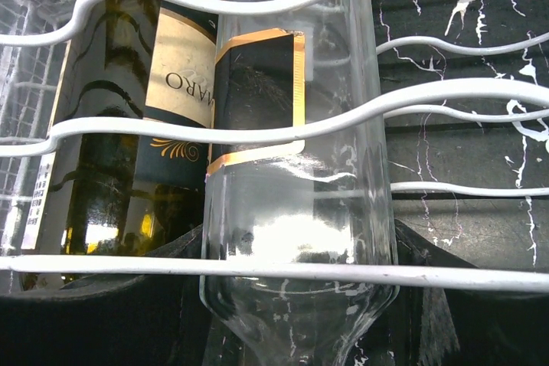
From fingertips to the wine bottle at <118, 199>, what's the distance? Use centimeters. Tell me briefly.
My estimate: 8 centimeters.
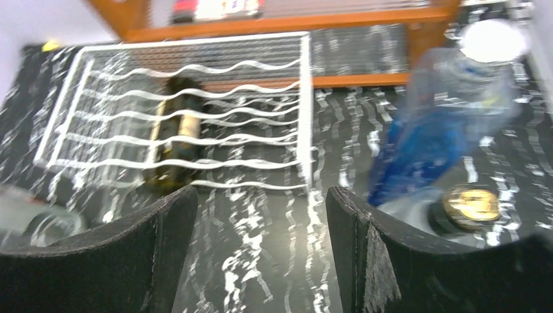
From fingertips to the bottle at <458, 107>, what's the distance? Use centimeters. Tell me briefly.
My estimate: 15 centimeters.
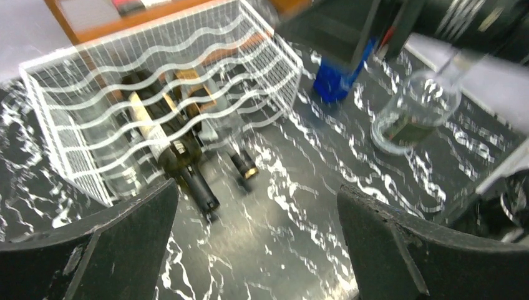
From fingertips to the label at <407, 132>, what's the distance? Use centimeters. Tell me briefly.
My estimate: 41 centimeters.
